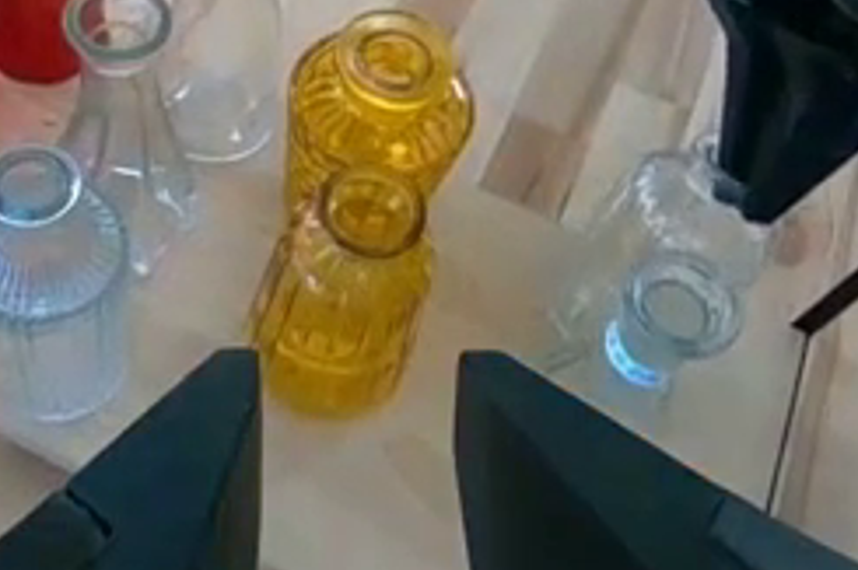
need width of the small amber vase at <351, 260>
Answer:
A grasp on the small amber vase at <351, 260> requires a jaw opening of about 5.7 cm.
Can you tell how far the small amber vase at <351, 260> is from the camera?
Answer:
Relative to the camera, the small amber vase at <351, 260> sits at a depth of 37.3 cm.
